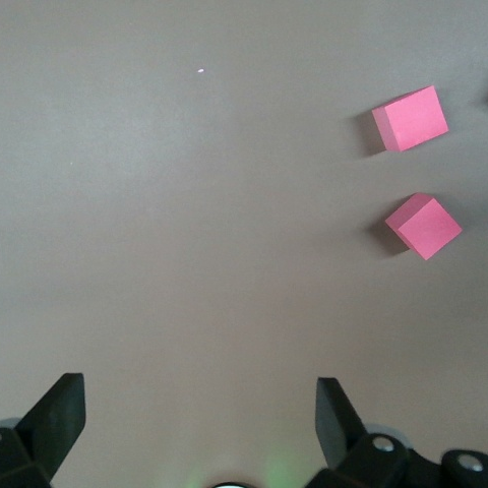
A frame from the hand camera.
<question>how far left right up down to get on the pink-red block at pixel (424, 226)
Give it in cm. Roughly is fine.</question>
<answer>right 27 centimetres; up 6 centimetres</answer>
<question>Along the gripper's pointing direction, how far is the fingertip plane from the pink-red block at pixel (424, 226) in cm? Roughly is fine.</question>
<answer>around 35 centimetres</answer>
